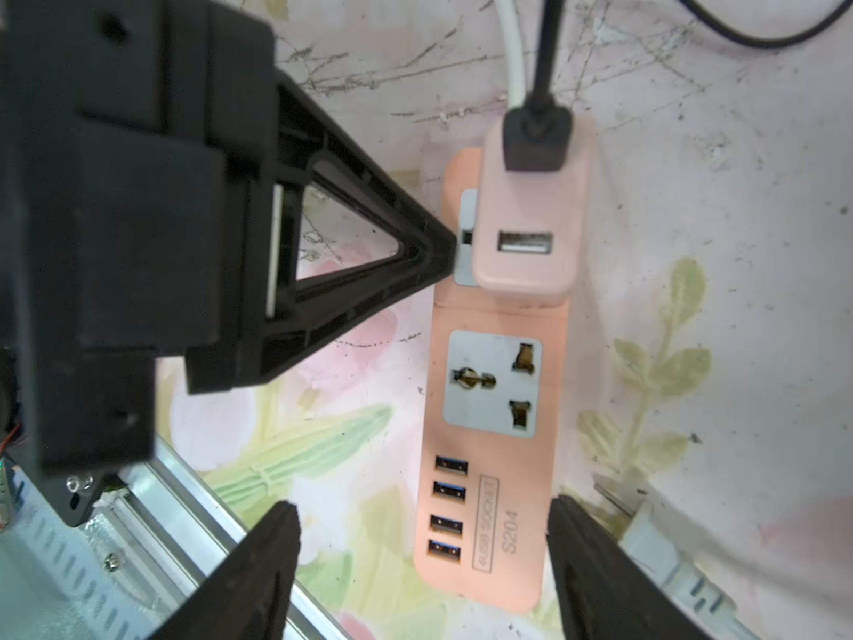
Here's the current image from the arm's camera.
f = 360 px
Depth-wise, along the approach, the power strip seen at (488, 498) lies in front of the fingers by 29 mm.
